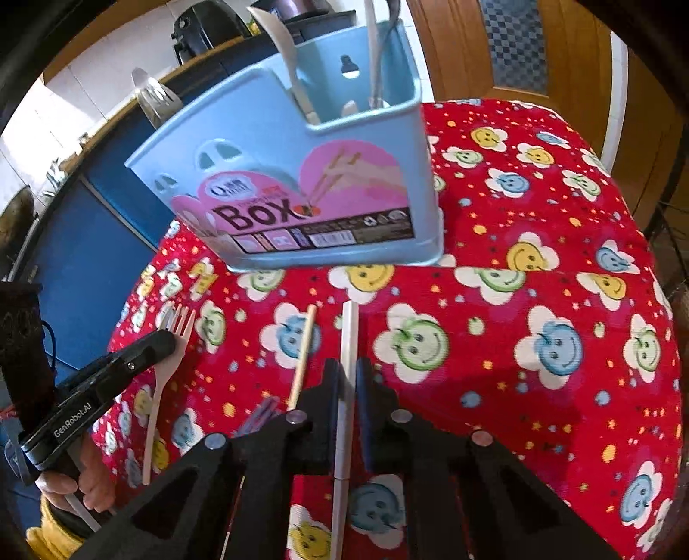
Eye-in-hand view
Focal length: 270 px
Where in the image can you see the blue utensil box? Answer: (302, 172)
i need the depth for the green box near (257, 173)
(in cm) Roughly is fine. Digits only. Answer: No green box visible.
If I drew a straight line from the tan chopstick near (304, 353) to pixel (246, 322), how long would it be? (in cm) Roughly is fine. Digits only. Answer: 5
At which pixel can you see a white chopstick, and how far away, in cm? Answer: (350, 340), 13 centimetres
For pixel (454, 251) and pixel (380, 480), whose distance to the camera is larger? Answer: pixel (454, 251)
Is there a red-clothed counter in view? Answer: Yes.
